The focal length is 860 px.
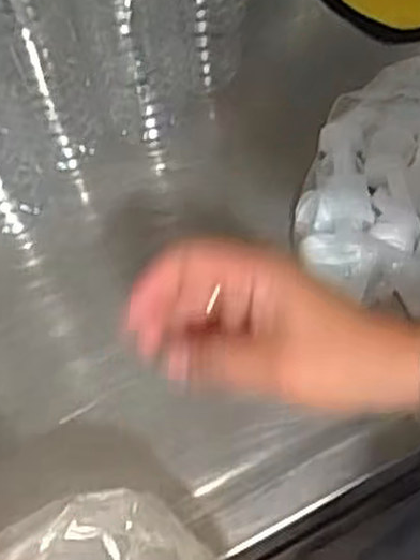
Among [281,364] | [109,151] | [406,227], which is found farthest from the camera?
[109,151]

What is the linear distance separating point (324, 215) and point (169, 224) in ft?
0.36

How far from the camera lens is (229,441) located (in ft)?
1.74

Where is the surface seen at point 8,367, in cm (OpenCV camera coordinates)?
(-12.7, 5.4, 56.6)

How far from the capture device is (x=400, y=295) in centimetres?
52.3

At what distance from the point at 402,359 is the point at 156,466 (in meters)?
0.20

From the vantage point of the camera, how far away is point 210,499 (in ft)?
1.67

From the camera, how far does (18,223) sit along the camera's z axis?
1.961ft

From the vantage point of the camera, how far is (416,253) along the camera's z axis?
1.775ft

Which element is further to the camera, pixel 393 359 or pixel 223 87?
pixel 223 87

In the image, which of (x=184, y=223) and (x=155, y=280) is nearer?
(x=155, y=280)

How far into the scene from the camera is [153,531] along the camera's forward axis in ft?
1.40

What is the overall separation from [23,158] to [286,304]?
0.955 feet

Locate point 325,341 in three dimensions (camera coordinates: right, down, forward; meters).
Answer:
(0.050, 0.026, 0.375)

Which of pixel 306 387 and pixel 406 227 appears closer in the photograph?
pixel 306 387

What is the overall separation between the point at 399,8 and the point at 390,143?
0.466 ft

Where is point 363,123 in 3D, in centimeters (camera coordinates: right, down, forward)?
(10.9, -11.0, 59.2)

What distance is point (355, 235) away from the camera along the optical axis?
54.0 centimetres

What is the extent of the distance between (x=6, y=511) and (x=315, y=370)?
233 millimetres

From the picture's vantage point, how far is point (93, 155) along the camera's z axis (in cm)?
62.4

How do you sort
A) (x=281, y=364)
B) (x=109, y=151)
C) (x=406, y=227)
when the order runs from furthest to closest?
(x=109, y=151) > (x=406, y=227) > (x=281, y=364)

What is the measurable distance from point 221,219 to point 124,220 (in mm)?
70

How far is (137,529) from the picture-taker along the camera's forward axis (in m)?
0.43
